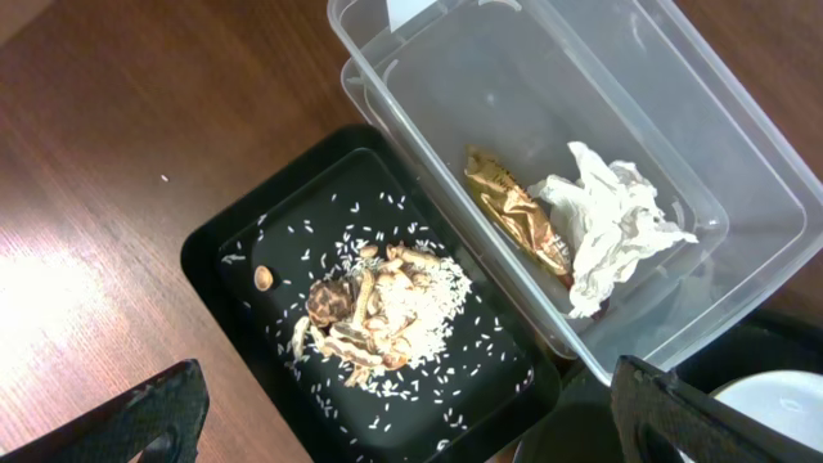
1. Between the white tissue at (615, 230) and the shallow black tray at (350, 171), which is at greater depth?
the shallow black tray
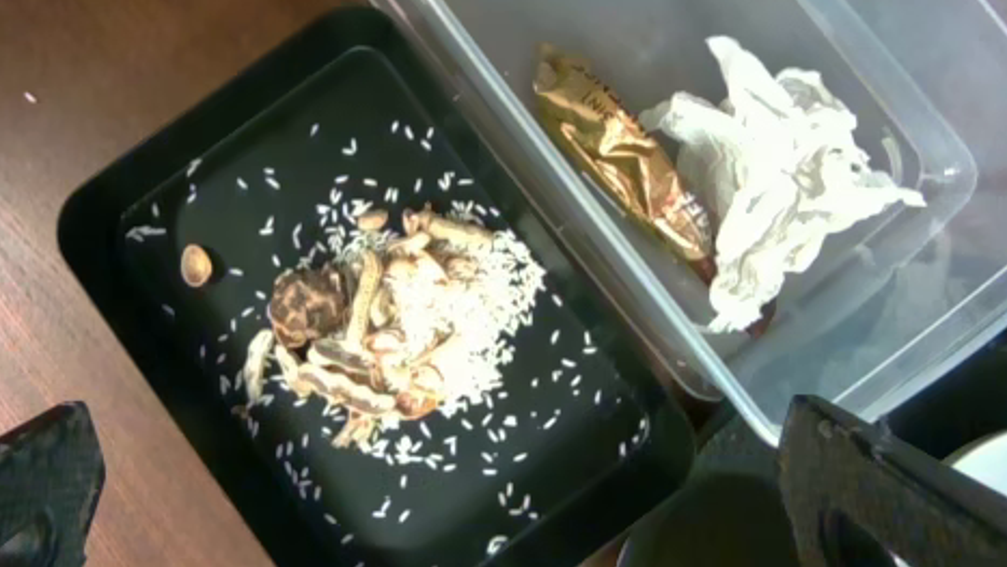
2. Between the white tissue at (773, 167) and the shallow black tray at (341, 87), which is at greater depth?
the shallow black tray
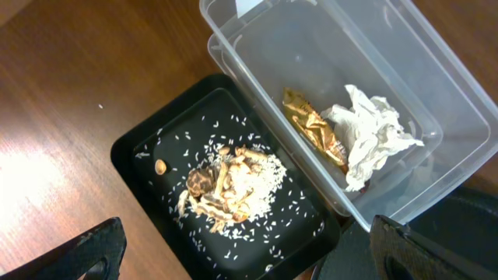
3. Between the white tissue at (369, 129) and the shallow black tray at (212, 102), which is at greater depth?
the shallow black tray
